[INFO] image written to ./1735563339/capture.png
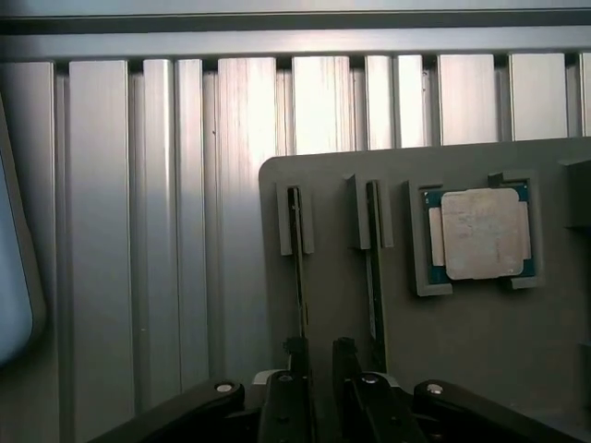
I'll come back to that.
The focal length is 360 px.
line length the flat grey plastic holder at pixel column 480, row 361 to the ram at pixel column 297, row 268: 10.9 centimeters
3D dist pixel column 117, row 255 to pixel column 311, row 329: 11.0 centimeters
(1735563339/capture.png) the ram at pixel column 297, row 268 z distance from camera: 17.3 centimeters
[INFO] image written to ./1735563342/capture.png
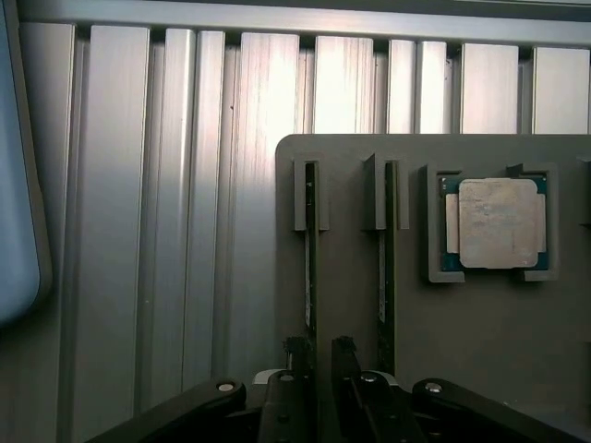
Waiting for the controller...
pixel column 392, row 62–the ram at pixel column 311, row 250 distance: 11.4 centimeters
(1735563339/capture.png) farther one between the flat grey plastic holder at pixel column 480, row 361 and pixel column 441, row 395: the flat grey plastic holder at pixel column 480, row 361
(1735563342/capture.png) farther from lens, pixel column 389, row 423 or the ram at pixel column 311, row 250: the ram at pixel column 311, row 250
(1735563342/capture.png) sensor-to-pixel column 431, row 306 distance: 18.4 centimeters
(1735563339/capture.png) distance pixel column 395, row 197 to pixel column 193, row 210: 10.7 centimeters
